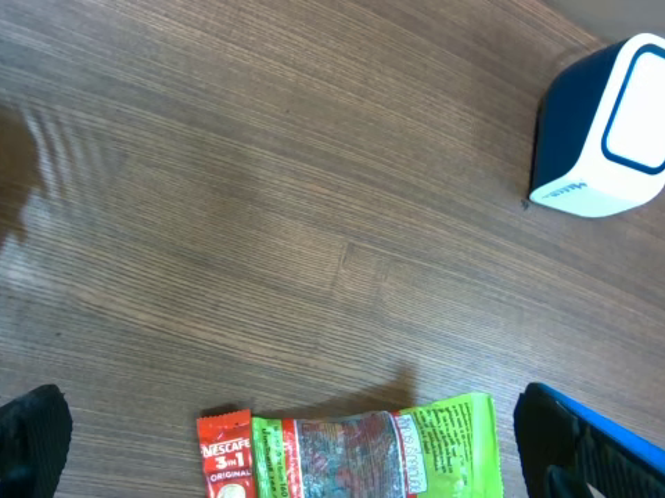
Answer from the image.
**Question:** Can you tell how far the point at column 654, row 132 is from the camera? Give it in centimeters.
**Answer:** 35.8

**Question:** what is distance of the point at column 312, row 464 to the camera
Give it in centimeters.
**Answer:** 28.0

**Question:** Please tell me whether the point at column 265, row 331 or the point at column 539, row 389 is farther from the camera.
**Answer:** point at column 265, row 331

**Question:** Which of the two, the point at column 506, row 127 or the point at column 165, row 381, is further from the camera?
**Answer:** point at column 506, row 127

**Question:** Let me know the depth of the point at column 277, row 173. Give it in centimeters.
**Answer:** 31.9

